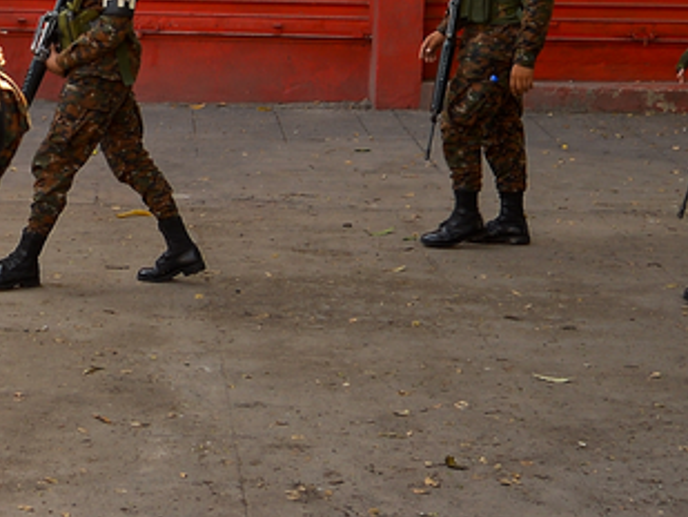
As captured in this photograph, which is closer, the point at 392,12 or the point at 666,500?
the point at 666,500

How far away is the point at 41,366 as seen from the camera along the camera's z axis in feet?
21.4

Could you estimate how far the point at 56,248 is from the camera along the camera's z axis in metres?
8.69

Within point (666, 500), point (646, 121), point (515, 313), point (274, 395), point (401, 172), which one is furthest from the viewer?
point (646, 121)

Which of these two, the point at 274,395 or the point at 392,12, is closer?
the point at 274,395

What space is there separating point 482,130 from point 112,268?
2.01 meters

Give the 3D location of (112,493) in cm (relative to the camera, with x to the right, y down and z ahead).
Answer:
(-69, 70, 520)

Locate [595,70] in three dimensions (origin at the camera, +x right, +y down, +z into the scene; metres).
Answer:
(2.00, -1.50, 14.25)

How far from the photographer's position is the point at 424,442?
5.79 m

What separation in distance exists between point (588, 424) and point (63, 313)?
244cm

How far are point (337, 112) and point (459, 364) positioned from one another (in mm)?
7218

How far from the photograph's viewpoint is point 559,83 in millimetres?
14019

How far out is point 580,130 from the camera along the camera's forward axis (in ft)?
43.2

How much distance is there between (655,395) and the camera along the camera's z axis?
21.1 feet

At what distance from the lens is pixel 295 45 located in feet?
46.7

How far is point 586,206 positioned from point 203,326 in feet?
12.1

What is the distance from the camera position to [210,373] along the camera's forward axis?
21.5ft

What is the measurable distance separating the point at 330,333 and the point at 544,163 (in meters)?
4.82

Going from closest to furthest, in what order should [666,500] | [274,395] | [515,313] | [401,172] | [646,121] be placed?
[666,500], [274,395], [515,313], [401,172], [646,121]

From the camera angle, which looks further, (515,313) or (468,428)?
(515,313)

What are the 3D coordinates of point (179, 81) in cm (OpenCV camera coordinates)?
(-133, -142, 1409)

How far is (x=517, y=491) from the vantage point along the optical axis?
5343 millimetres

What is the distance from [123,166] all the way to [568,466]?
10.1 ft
